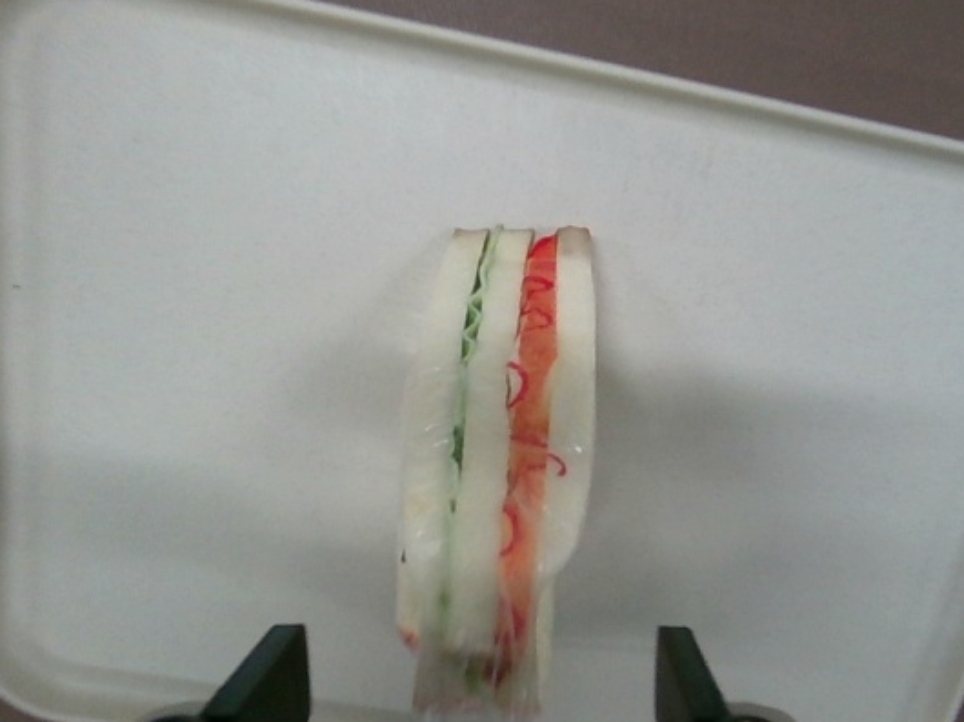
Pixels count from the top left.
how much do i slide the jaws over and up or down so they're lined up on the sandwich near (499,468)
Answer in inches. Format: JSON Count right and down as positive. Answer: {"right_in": 0.1, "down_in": -1.5}
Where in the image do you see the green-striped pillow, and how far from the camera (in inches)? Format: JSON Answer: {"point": null, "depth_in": null}
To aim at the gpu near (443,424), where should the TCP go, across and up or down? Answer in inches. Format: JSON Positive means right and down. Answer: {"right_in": null, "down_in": null}
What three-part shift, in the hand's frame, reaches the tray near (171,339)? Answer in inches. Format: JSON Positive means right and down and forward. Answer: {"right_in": -4.5, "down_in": -2.6, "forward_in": 3.7}
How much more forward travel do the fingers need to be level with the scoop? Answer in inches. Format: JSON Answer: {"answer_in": null}
